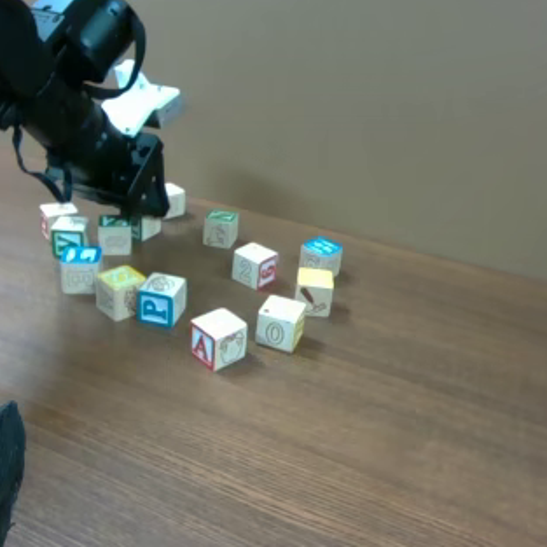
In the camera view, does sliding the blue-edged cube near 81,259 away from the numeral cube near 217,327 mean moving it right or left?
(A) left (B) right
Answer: (A) left
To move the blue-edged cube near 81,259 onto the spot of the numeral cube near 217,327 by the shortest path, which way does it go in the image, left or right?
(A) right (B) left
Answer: (A) right
